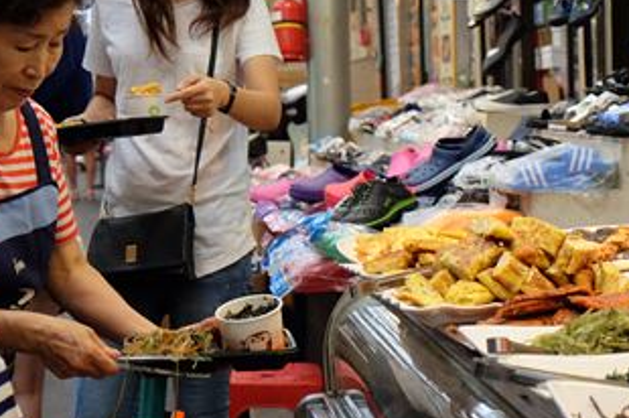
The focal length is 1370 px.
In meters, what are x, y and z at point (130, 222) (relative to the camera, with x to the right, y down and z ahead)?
(-0.54, 0.04, 4.06)

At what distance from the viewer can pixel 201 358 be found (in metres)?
2.93

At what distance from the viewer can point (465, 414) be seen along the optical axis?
2550mm

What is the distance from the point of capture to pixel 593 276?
2.92 m

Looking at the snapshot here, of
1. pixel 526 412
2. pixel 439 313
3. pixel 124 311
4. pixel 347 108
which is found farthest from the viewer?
pixel 347 108

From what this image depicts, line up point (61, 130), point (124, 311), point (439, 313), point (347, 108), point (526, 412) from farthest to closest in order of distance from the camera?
1. point (347, 108)
2. point (61, 130)
3. point (124, 311)
4. point (439, 313)
5. point (526, 412)

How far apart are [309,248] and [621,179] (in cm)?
140

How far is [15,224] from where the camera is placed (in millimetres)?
2925

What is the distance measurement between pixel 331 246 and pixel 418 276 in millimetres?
1539

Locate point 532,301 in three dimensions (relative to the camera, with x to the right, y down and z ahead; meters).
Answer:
(0.42, 0.18, 2.71)

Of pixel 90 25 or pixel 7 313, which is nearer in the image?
pixel 7 313

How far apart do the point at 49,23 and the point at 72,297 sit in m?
0.71

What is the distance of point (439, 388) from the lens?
2759 millimetres

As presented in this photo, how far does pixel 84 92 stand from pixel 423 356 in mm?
2337

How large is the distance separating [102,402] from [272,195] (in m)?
3.37

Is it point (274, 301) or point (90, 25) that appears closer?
point (274, 301)

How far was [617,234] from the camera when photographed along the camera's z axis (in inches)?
144

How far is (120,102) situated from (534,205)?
1.51 m

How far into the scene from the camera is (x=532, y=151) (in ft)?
17.6

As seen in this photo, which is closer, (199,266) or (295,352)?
(295,352)

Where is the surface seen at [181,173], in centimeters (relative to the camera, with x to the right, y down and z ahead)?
(-40, -11, 416)

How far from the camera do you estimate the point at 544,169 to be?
15.7 ft

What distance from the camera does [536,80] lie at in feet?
29.8
